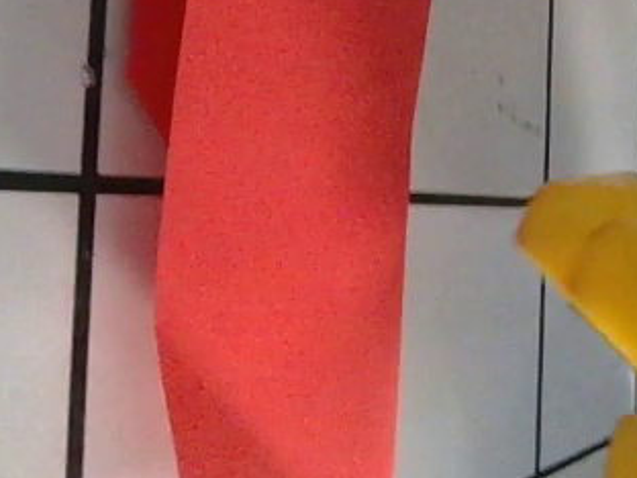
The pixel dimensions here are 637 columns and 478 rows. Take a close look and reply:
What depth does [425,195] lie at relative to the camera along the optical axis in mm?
244

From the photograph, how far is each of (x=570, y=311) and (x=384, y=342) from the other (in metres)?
0.128

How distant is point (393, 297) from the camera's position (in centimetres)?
22.9

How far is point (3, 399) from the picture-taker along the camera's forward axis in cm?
14.3

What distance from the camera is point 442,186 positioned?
0.251m

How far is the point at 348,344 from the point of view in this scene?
0.216 metres

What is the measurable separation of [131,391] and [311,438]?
58 mm

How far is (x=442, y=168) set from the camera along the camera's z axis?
25.0cm

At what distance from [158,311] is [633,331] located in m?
0.088

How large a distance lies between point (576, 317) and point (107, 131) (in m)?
0.234

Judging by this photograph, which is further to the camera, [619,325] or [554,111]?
[554,111]

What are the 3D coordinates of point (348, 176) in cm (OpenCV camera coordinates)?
(0.7, -1.6, 21.0)

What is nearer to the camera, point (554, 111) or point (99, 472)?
point (99, 472)

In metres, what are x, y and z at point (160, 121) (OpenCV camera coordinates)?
(-0.033, -0.024, 0.165)

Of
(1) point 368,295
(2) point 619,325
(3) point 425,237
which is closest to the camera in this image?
(2) point 619,325

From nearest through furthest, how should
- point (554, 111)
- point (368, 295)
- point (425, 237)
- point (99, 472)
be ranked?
point (99, 472), point (368, 295), point (425, 237), point (554, 111)

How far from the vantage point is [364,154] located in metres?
0.215

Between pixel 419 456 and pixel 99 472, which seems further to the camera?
pixel 419 456

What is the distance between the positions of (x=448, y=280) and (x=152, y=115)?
12.5cm

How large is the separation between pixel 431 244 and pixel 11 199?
5.52 inches

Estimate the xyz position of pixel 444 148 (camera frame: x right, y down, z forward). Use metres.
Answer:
(0.038, -0.028, 0.251)

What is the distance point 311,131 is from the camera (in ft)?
0.649

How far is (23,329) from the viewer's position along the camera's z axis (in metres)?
0.145
